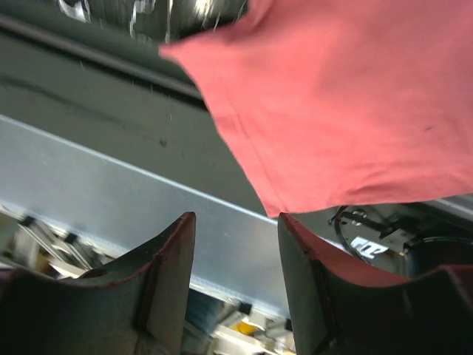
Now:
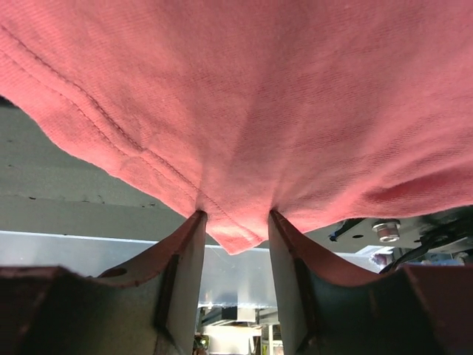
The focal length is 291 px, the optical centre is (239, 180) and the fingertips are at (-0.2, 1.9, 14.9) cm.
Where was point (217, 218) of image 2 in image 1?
[267, 189]
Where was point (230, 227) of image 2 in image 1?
[272, 196]
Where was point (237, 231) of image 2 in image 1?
[275, 201]
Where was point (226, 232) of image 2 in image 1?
[269, 200]
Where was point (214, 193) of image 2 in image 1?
[270, 172]
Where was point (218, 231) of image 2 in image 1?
[265, 197]
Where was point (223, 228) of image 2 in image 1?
[268, 196]
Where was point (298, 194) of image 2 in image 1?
[311, 183]
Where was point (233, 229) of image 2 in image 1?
[274, 199]
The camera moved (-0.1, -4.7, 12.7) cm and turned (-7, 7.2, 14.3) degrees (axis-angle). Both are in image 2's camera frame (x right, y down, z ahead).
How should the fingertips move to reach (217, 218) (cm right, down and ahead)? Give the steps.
In image 1: (267, 189)
Lens distortion: small
Corrected for the turn = (267, 189) rotated by (7, -7.2, -14.3) degrees = (228, 151)
Disparity in y = 151 − 218 = -67 px
Pixels from centre = 151 − 180 = -29 px
Depth = (focal length × move down − pixels from centre × move ahead) ÷ disparity = (291 × (-4.7) − (-29) × 12.7) ÷ (-67) = (-1367.7 − (-368.3)) ÷ (-67) = -999.4 ÷ (-67) = 14.9 cm
Right of the camera = (x − centre x) × depth ÷ focal length = (217 − 239) × 14.9 ÷ 291 = -1.1 cm
Down from the camera = (y − centre y) × depth ÷ focal length = (218 − 180) × 14.9 ÷ 291 = 1.9 cm
From the fingertips = (right, down, depth) − fingertips = (-1.1, 1.9, 14.9) − (-0.2, 1.9, 14.9) = (-0.9, 0.0, 0.0) cm
Between the fingers? yes
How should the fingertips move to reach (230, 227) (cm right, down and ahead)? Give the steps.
In image 1: (272, 196)
Lens distortion: small
Corrected for the turn = (272, 196) rotated by (7, -7.2, -14.3) degrees = (234, 157)
Disparity in y = 157 − 227 = -70 px
Pixels from centre = 157 − 180 = -23 px
Depth = (focal length × move down − pixels from centre × move ahead) ÷ disparity = (291 × (-4.7) − (-23) × 12.7) ÷ (-70) = (-1367.7 − (-292.1)) ÷ (-70) = -1075.6 ÷ (-70) = 15.4 cm
Right of the camera = (x − centre x) × depth ÷ focal length = (230 − 239) × 15.4 ÷ 291 = -0.5 cm
Down from the camera = (y − centre y) × depth ÷ focal length = (227 − 180) × 15.4 ÷ 291 = 2.5 cm
From the fingertips = (right, down, depth) − fingertips = (-0.5, 2.5, 15.4) − (-0.2, 1.9, 14.9) = (-0.3, 0.6, 0.5) cm
Between the fingers? yes
